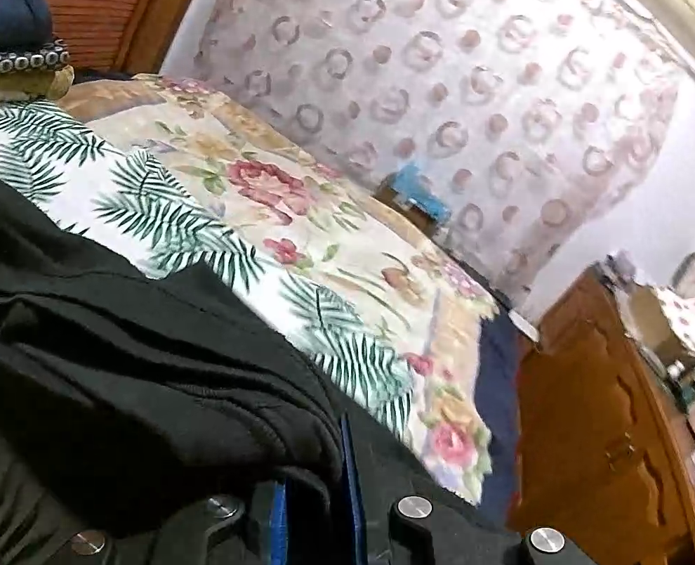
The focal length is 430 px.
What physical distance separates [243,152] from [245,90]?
1.058 metres

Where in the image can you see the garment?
(149,368)

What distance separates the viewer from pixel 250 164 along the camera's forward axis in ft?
3.965

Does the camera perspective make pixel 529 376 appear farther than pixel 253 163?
Yes

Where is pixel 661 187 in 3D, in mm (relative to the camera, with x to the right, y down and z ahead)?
(1516, -484, 1678)

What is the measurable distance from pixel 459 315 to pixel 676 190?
1.471m

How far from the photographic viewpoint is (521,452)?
1.504m

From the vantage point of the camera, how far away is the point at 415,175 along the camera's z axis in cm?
202.7

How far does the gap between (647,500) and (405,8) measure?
208.4cm

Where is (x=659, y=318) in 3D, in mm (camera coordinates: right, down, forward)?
(1177, 107, 1338)

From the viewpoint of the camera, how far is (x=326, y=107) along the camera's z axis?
202.6 cm

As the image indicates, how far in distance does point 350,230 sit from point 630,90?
154.4cm

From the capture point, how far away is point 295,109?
2.064 m

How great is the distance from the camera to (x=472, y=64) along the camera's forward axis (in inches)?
69.64

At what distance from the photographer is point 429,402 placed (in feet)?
2.729

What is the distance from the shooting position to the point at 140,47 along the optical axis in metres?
1.228

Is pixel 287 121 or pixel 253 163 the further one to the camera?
pixel 287 121

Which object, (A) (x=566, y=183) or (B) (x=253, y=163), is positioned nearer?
(B) (x=253, y=163)
